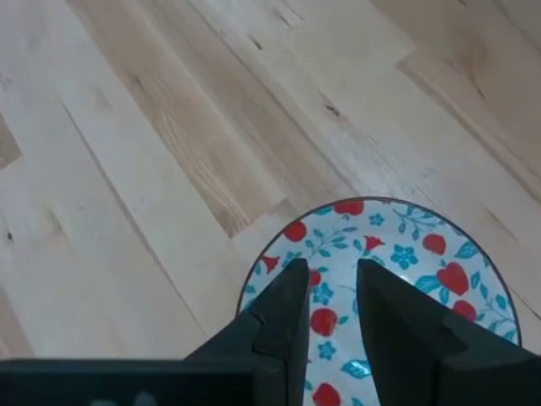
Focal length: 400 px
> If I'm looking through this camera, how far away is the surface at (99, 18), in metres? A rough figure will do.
0.32 m
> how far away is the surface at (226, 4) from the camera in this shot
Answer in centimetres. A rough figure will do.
30 cm
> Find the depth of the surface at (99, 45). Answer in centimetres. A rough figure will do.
31 cm
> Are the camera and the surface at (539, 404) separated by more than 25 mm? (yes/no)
yes
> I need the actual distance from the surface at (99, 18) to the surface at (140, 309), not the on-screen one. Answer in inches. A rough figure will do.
9 in
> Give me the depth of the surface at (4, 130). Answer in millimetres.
307 mm
